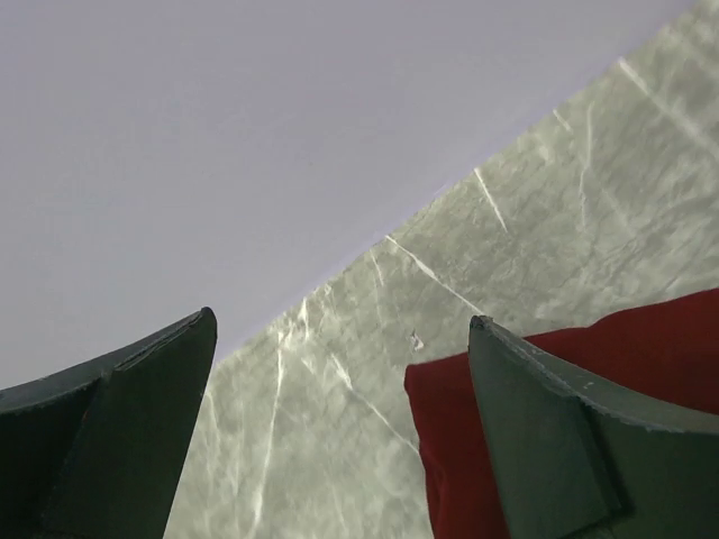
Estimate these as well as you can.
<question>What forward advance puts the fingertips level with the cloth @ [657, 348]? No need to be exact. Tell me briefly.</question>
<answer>Around 0.04 metres forward.</answer>
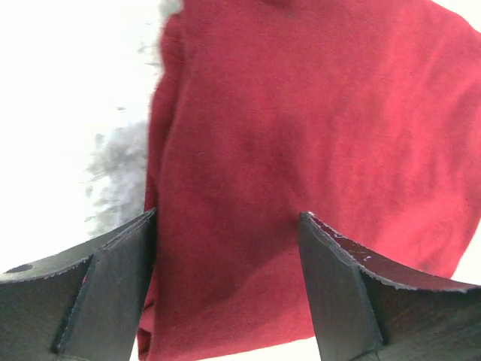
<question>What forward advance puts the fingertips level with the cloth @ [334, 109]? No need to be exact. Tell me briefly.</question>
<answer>Around 0.05 metres forward.</answer>
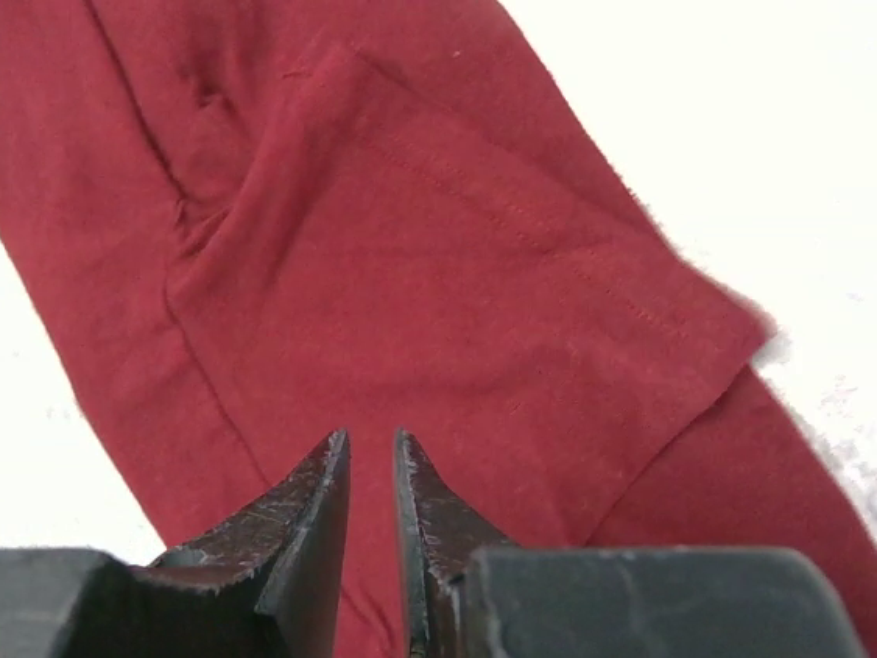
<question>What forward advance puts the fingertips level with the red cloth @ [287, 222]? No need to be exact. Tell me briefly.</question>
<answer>Around 0.10 metres forward.</answer>
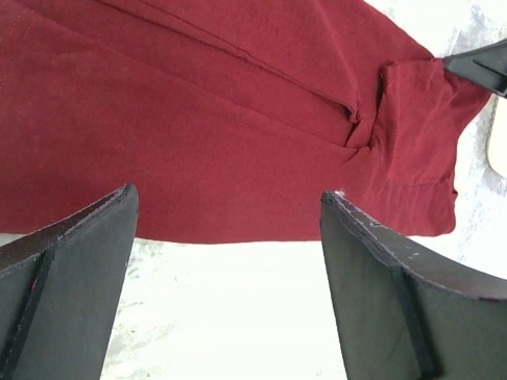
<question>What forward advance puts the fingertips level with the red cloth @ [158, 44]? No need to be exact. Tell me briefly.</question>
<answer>Around 0.15 metres forward.</answer>
